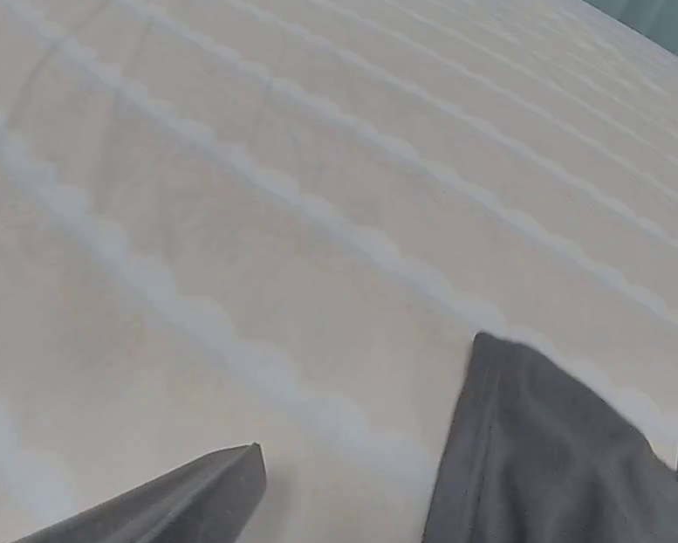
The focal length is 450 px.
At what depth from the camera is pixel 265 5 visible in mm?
373

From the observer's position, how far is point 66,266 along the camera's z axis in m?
0.177

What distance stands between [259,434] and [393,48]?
33.3 cm

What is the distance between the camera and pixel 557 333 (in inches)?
7.77

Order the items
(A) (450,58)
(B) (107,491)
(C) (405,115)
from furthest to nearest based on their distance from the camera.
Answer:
1. (A) (450,58)
2. (C) (405,115)
3. (B) (107,491)

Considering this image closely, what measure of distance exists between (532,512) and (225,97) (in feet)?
0.867

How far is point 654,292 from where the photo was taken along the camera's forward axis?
22.8 cm

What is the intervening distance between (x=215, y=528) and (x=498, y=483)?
96 millimetres

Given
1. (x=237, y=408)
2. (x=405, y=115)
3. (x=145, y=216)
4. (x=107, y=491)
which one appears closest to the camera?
(x=107, y=491)

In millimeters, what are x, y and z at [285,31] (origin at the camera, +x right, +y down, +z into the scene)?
(-50, -188, 342)

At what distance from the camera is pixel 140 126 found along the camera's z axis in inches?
9.33

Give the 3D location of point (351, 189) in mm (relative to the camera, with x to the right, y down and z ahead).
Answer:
(5, -42, 235)

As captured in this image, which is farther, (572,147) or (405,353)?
(572,147)

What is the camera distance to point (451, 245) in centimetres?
22.3

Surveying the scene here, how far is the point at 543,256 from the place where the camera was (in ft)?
0.755

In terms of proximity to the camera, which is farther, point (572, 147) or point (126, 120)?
point (572, 147)

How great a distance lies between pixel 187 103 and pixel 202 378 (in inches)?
6.64

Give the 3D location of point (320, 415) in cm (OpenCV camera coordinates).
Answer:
(-0.8, 5.0, 15.8)

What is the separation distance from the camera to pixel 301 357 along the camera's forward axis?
17.2 centimetres

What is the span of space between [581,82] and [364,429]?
459 mm

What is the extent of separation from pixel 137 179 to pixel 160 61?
0.383ft

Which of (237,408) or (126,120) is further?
(126,120)

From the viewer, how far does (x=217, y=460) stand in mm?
98
